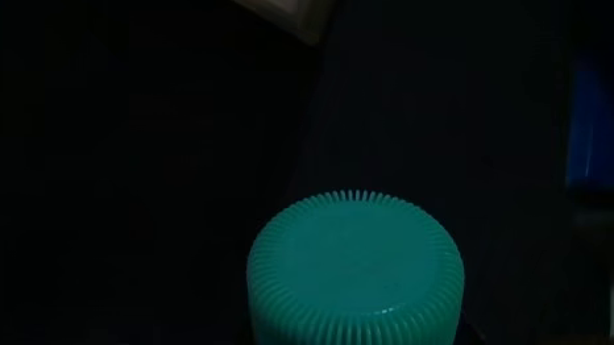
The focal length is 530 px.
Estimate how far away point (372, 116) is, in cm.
63.4
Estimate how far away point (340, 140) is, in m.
0.628
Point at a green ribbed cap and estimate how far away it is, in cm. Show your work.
Pixel: (357, 274)
Edges: (249, 301), (460, 301)
Size in pixels = 460 - 249 = 211 px
Real size ~ 2.7 cm
Distance from the camera = focal length * real size / size in pixels = 530 * 2.7 / 211 = 6.8 cm
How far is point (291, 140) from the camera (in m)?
0.636
